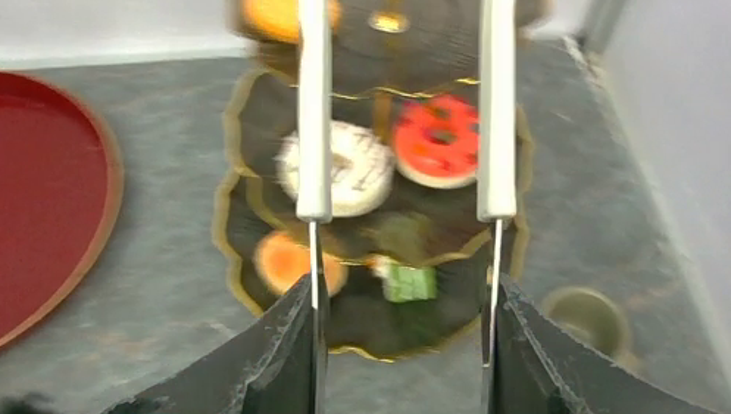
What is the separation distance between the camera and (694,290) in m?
0.544

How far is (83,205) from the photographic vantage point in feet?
1.841

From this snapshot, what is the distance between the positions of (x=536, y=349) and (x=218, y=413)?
48mm

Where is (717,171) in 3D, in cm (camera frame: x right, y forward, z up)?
(31.2, 54.1, 3.1)

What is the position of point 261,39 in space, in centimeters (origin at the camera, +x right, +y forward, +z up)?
(-5.4, 34.0, 8.8)

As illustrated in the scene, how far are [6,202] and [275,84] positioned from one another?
0.280 meters

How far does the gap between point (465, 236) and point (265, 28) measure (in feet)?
0.573

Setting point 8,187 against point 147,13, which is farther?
point 147,13

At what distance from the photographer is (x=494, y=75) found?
11.9cm

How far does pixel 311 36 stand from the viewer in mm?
122

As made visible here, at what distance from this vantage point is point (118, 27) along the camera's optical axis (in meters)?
0.655

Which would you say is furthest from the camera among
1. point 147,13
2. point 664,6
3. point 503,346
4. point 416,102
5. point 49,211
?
point 147,13

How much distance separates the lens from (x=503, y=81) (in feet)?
0.388

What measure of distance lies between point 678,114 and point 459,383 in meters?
0.338

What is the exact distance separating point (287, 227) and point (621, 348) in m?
0.261

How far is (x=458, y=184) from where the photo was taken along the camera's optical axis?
1.388ft

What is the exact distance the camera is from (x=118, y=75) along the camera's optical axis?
0.648m

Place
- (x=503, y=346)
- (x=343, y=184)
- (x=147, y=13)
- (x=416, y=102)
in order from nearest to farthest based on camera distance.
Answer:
1. (x=503, y=346)
2. (x=343, y=184)
3. (x=416, y=102)
4. (x=147, y=13)

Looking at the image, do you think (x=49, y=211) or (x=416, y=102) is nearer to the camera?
(x=416, y=102)

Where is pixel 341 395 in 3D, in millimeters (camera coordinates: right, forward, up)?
(-17, 480, -142)

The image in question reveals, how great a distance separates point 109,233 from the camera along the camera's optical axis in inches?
21.04

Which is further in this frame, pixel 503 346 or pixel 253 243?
pixel 253 243

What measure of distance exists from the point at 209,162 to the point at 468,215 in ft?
0.918
